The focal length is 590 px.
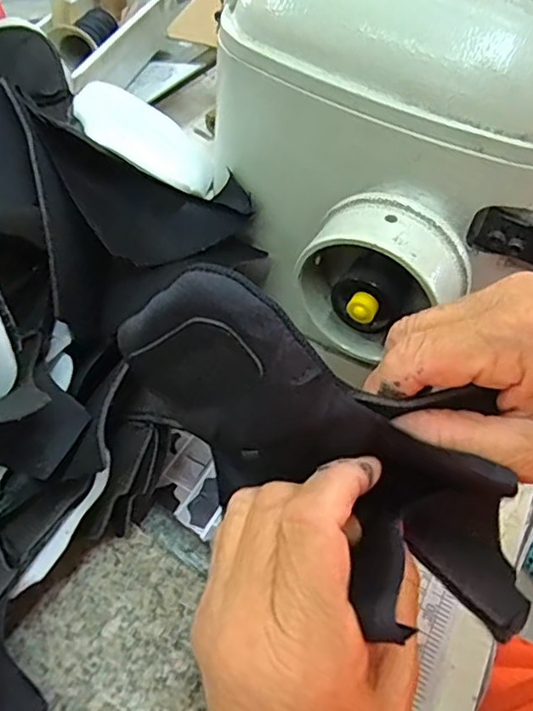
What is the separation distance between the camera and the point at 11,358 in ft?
0.894

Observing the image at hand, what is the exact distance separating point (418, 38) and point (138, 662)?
347 mm

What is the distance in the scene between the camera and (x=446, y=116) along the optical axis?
276mm

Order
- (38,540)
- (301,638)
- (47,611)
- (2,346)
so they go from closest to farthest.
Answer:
(301,638)
(2,346)
(38,540)
(47,611)

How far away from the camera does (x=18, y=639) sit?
12.56 inches

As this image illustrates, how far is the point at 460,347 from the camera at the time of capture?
19.2cm

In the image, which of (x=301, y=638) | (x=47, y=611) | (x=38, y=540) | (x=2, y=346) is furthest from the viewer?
(x=47, y=611)

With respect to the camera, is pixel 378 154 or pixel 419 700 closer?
pixel 378 154

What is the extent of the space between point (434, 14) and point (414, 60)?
0.079 feet

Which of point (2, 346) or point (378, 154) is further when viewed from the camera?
point (378, 154)

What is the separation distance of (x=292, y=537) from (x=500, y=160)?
20.8cm

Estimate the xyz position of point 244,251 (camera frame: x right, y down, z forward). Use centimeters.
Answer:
(-1.4, -6.8, 37.7)

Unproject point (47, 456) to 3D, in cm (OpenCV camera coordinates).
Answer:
(-10.0, 4.6, 27.8)

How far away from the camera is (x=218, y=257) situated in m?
0.353

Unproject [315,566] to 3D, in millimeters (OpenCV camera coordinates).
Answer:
(14, 60, 170)

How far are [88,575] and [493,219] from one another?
0.967ft

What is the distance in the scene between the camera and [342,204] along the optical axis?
11.56 inches

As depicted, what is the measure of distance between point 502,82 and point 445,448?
0.581ft

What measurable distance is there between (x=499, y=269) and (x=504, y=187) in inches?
2.23

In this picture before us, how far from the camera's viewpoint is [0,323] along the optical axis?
0.857ft

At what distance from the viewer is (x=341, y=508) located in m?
0.179

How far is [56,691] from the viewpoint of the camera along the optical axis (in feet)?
1.007

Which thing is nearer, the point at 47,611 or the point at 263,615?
the point at 263,615
